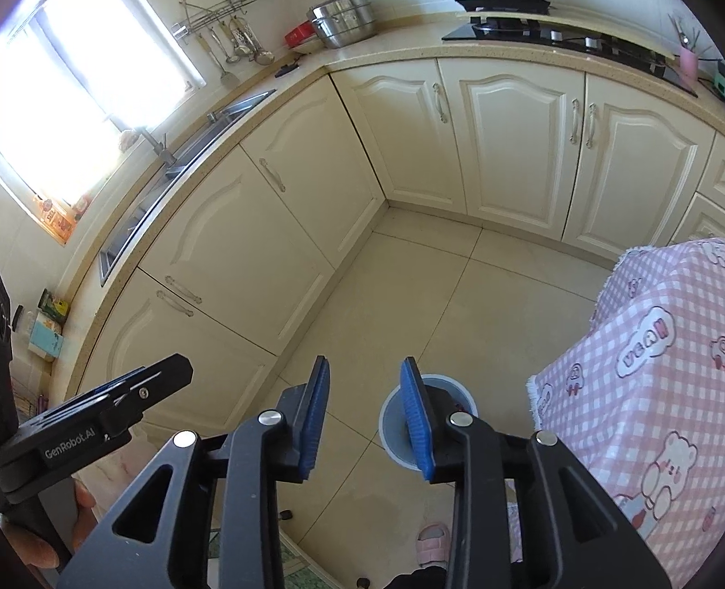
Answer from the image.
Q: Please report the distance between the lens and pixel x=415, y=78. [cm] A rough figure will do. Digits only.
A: 66
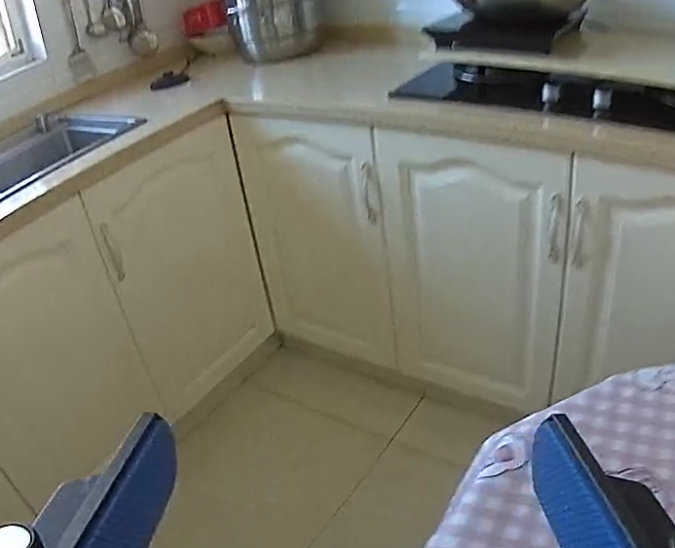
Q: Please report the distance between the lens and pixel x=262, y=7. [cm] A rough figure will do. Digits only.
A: 151
